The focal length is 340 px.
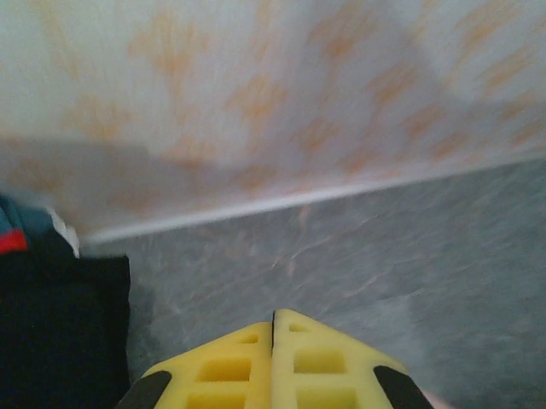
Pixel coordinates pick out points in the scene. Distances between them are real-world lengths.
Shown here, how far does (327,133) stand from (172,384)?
35.1 centimetres

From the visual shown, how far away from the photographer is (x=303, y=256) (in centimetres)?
41.1

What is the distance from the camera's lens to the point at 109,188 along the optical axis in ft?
1.205

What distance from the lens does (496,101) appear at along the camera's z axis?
417 millimetres

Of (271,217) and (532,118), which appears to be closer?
(271,217)

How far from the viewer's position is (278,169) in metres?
0.418

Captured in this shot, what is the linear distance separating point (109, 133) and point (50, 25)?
0.101 meters

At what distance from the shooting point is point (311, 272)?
0.401 m

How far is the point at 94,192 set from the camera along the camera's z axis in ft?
1.202

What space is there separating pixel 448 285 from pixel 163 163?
364 mm

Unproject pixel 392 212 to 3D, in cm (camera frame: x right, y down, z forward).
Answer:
(16.8, 1.0, 45.4)

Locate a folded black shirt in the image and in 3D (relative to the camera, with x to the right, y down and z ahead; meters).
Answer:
(60, 332), at (-0.146, 0.089, 0.232)

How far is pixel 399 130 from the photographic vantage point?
0.414 metres

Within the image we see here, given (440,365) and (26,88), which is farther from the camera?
(440,365)

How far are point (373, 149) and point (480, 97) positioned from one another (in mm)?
137

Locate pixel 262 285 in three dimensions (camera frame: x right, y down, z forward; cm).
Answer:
(-0.8, 9.2, 38.8)

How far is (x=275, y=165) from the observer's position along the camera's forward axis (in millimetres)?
410

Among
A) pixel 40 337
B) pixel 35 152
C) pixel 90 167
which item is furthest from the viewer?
pixel 90 167
